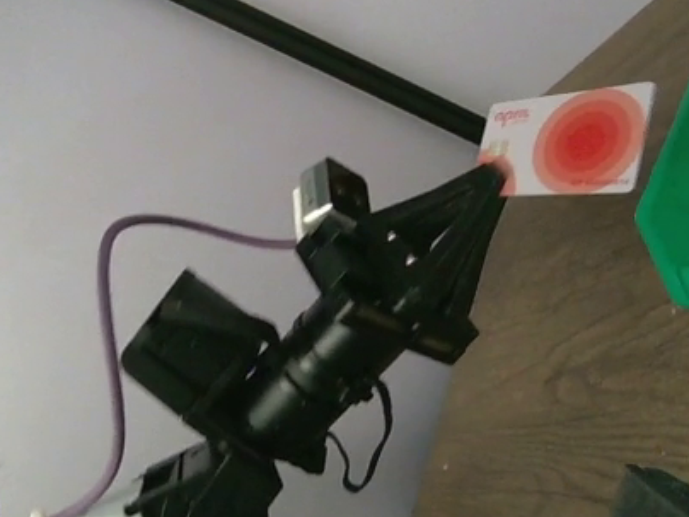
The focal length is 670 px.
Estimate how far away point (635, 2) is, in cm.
70.5
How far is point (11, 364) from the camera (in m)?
0.739
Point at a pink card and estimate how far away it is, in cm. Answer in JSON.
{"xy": [577, 142], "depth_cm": 31.9}
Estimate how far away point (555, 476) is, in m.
0.517
